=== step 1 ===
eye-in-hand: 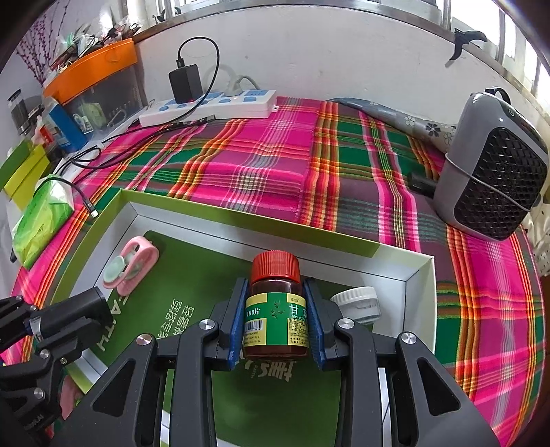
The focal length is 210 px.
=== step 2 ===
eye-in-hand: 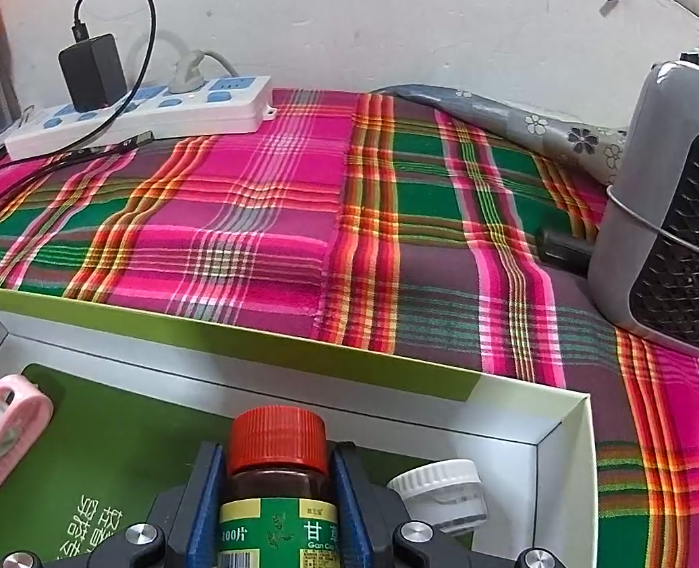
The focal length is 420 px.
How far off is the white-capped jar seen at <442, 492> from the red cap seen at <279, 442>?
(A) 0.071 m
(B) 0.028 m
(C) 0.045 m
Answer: C
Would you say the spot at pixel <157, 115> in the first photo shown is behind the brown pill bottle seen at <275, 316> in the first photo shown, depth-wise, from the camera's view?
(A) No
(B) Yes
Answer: B
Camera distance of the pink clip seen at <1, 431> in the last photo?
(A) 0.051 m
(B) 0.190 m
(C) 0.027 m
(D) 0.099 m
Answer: D
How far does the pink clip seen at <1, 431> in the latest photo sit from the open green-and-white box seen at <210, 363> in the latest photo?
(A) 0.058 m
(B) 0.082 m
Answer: B
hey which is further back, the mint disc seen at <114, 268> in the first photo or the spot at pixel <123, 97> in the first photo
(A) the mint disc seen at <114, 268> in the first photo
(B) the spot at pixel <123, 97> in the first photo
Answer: B
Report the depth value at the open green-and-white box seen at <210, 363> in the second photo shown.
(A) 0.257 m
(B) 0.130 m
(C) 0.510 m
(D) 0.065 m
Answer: B
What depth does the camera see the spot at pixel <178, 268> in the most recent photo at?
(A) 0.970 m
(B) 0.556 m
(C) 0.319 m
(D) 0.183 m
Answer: D
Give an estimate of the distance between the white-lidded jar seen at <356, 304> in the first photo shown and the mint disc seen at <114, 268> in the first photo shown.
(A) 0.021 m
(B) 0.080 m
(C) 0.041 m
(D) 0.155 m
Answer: D
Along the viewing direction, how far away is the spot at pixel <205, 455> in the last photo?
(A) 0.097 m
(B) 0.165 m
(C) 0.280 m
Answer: A
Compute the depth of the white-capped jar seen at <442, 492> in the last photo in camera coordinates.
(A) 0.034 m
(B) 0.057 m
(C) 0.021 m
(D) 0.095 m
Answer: D
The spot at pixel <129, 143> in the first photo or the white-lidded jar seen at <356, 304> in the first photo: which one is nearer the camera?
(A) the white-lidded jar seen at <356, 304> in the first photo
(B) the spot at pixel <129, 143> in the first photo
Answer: A
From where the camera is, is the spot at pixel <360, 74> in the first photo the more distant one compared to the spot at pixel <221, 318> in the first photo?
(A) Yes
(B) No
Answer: A
